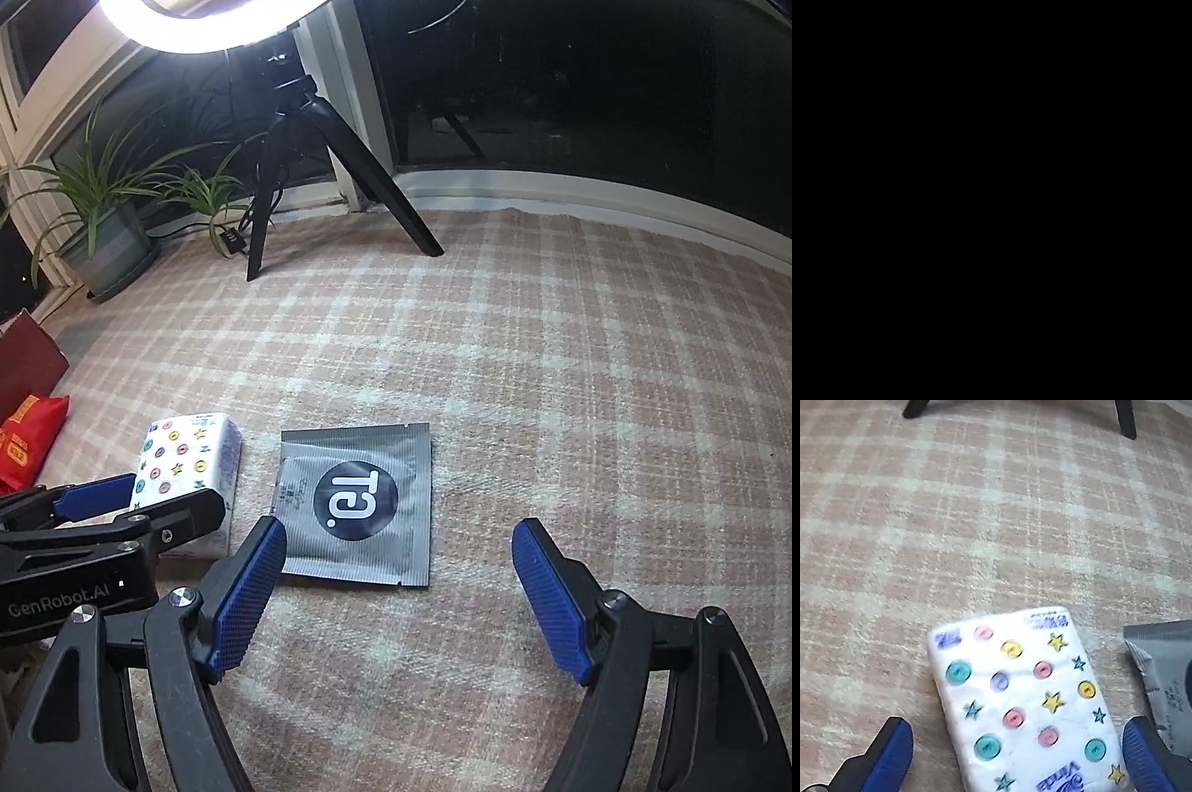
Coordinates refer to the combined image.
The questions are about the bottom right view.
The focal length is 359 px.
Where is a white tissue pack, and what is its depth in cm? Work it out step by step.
Location: (1026, 721)
Edge pixels: (951, 741), (1104, 697)
Apparent span = √((1104 − 951)² + (741 − 697)²) = 159 px
Actual span ≈ 5.1 cm
Depth = focal length × actual span / apparent span = 359 × 5.1 / 159 = 11.5 cm
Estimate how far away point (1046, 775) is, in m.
0.10
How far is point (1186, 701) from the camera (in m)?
0.14
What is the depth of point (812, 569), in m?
0.15
